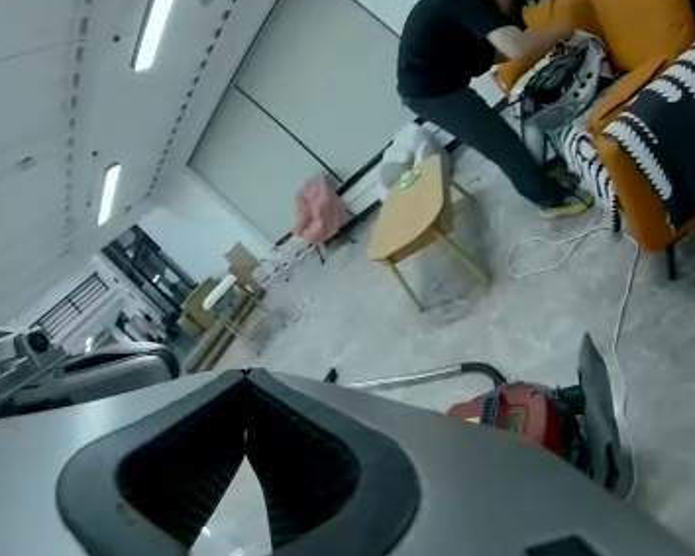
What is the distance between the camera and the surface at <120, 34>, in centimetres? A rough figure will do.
137 cm
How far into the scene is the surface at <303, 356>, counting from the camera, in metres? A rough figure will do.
2.45 m
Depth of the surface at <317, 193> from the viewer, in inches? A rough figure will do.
149 in
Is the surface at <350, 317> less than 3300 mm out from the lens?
Yes
